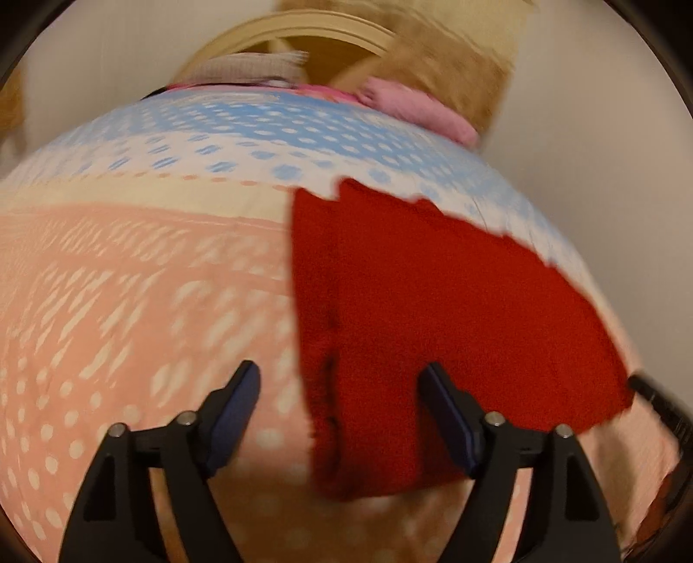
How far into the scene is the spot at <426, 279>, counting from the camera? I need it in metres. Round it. Around 0.17 metres.
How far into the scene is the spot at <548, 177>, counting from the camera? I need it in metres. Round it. Around 1.25 metres.
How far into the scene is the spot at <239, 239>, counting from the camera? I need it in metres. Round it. Around 0.17 metres.
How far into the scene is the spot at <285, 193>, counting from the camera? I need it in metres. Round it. Around 0.23 metres.
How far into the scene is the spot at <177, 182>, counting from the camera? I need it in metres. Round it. Around 0.21 metres.
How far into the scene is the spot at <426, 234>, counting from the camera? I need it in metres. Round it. Around 0.22 metres.
